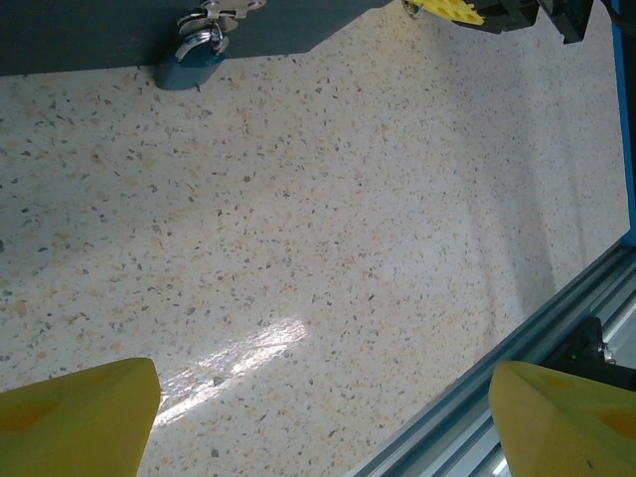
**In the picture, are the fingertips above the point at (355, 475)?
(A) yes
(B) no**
A

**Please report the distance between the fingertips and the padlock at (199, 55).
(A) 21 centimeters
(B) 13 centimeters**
B

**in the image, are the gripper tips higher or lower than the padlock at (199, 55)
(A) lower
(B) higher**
A

